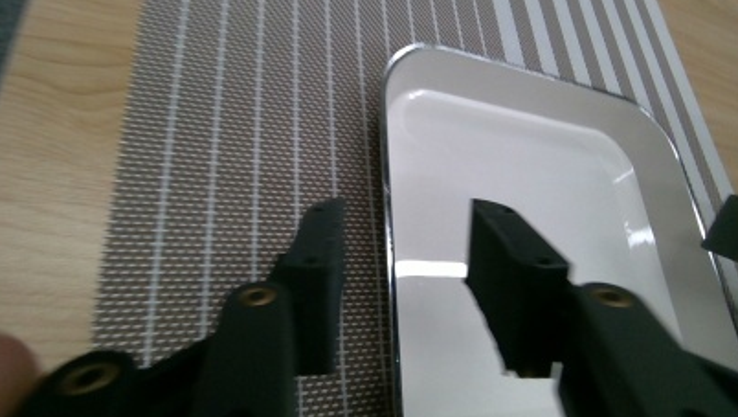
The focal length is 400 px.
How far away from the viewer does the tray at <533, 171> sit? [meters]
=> 0.170 meters
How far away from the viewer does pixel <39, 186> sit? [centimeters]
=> 10.3 centimeters
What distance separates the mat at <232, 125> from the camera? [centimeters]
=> 12.7 centimeters
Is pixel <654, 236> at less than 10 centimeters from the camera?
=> no
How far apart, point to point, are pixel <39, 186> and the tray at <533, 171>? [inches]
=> 6.7 inches
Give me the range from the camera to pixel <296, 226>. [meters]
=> 0.124 meters
